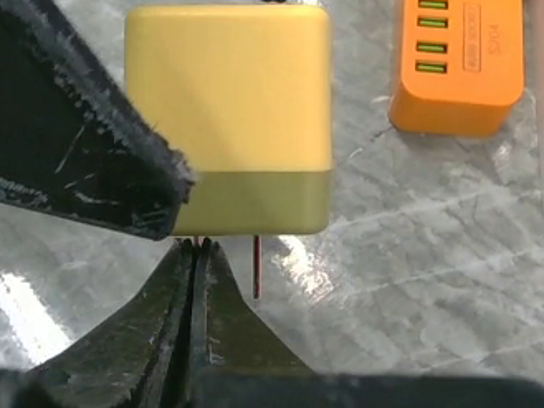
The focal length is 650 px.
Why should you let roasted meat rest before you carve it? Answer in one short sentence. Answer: Resting helps the meat keep its juices when it is cut.
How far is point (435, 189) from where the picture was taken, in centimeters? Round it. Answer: 29
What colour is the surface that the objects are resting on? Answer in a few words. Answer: Grey with lighter veins
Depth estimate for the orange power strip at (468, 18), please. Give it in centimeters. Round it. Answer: 28
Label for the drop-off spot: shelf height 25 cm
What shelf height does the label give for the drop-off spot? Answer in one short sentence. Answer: The label gives a shelf height of 25 cm.
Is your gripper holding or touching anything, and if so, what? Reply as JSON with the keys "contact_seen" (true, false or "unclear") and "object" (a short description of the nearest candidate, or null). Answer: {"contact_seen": "unclear", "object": "two-tone block with rounded corners"}
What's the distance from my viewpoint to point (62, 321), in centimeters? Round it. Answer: 27
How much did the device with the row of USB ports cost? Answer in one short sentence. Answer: I can't tell what it cost from the photo.
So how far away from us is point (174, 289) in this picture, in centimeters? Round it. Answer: 11
